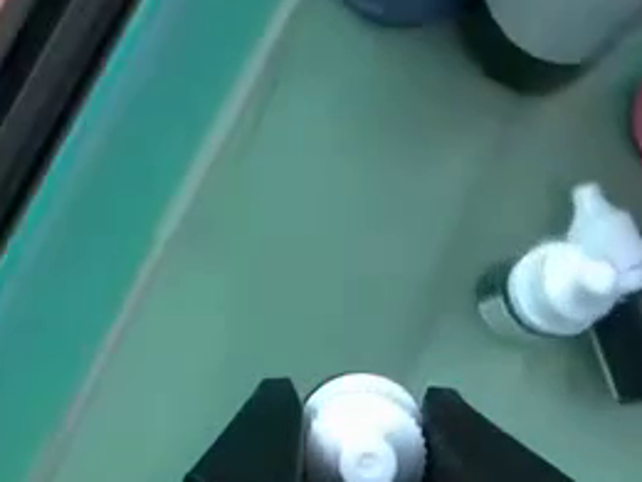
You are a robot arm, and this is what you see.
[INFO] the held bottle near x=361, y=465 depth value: 9 cm
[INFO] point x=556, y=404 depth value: 19 cm
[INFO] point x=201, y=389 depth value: 18 cm
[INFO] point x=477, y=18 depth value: 18 cm
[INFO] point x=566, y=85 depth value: 19 cm
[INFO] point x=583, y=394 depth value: 19 cm
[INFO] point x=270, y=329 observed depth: 19 cm
